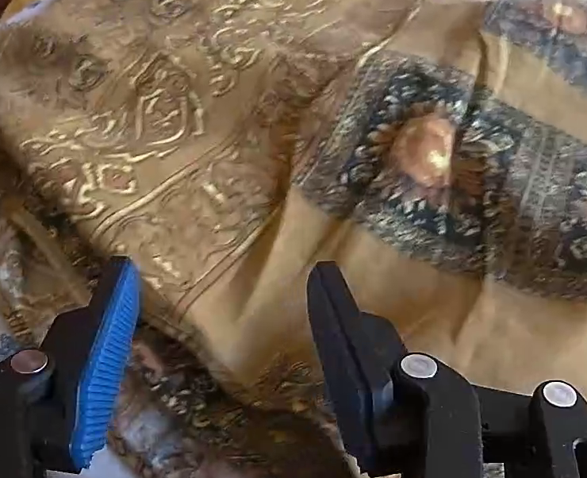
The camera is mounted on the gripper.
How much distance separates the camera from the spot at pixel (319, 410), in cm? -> 14.8 cm, roughly.
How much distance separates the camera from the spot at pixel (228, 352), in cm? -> 16.5 cm, roughly.
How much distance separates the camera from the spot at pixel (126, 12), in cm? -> 26.4 cm, roughly.
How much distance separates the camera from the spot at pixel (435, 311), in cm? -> 16.7 cm, roughly.
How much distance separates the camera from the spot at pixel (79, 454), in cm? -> 6.8 cm, roughly.
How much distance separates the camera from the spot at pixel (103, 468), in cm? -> 14.9 cm, roughly.
